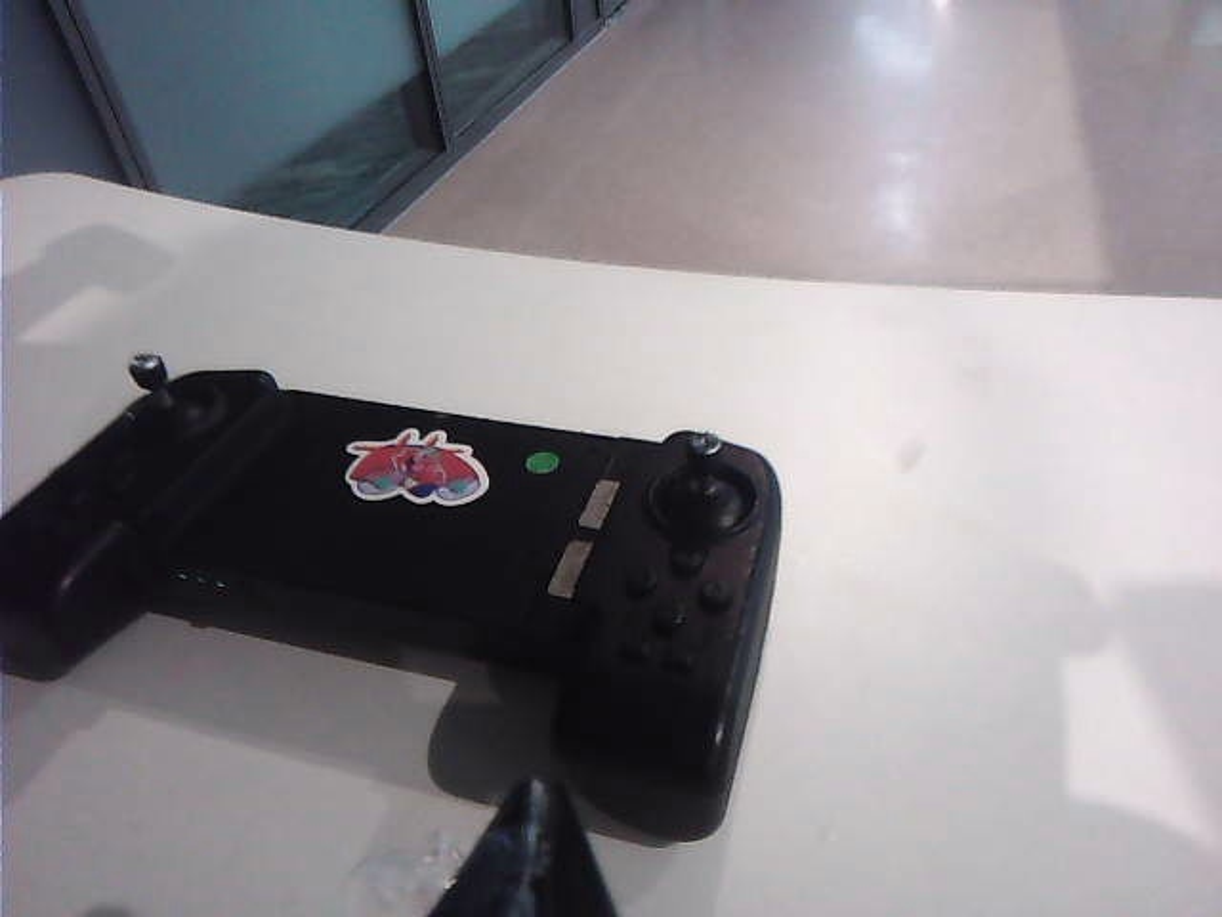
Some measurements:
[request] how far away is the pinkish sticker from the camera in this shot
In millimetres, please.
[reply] Roughly 264 mm.
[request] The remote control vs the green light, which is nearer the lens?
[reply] The remote control, it seems.
